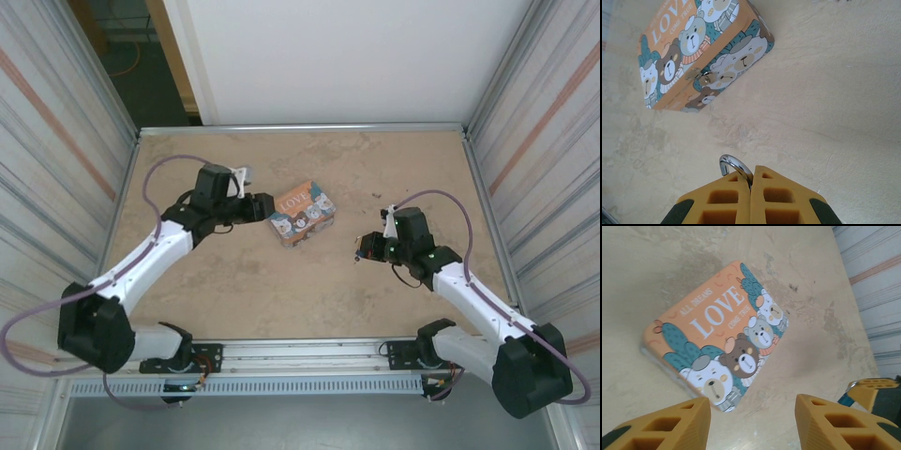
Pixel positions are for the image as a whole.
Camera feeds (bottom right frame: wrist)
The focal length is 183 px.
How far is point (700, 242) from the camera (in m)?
0.320
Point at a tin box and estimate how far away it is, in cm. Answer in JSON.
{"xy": [719, 331], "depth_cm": 21.9}
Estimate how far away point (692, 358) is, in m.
0.193
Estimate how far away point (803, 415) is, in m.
0.082
